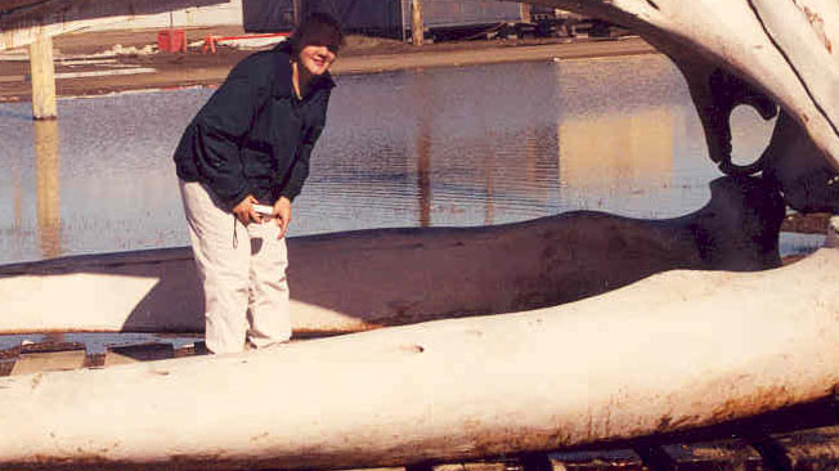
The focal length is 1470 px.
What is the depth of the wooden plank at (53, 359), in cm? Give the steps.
Edges: (11, 365), (87, 358)
True size: about 27.7 cm
Size in the image = sqrt((87 - 11)^2 + (365 - 358)^2) = 76 px
Depth = focal length * true size / size in the image = 1470 * 27.7 / 76 = 535.8 cm
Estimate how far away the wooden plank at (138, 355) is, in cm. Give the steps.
Edges: (103, 356), (175, 349)
True size: about 25.9 cm
Size in the image = sqrt((175 - 103)^2 + (356 - 349)^2) = 72 px
Depth = focal length * true size / size in the image = 1470 * 25.9 / 72 = 528.8 cm
